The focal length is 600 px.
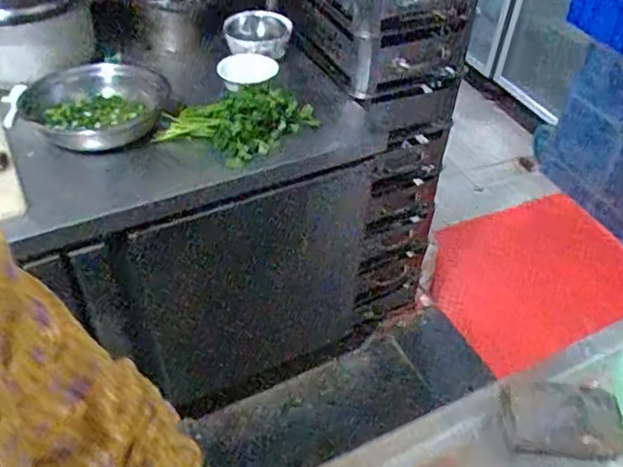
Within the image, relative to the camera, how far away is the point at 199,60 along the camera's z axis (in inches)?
49.95

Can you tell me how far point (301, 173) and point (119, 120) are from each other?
0.356m

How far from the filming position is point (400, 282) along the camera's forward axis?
1667 millimetres

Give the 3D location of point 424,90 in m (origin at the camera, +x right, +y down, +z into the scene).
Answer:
(0.240, -0.303, 1.263)

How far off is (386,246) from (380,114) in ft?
1.406

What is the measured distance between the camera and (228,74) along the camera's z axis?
1264 millimetres

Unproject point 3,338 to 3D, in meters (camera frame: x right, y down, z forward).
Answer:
(-0.142, 0.048, 0.276)

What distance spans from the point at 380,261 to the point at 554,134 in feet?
4.206

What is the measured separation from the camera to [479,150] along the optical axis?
2.550 metres

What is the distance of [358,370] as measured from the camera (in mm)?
1668

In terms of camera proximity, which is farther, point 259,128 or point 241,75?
point 241,75

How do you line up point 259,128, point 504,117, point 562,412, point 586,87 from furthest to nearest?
point 504,117 > point 586,87 > point 259,128 > point 562,412

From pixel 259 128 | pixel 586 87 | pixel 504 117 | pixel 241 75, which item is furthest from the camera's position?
pixel 504 117

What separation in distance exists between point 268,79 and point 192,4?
0.783 ft

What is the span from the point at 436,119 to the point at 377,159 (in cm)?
16.3

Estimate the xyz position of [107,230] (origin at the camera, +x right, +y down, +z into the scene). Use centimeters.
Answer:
(-36.9, -0.6, 108.0)

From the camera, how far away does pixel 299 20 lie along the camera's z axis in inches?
48.81

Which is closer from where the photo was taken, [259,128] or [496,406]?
[496,406]

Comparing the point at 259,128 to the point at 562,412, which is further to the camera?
the point at 259,128

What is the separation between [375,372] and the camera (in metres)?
1.681

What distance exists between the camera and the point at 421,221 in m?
1.522

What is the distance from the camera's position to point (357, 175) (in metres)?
1.268

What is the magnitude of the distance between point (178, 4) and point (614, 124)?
1.661 meters
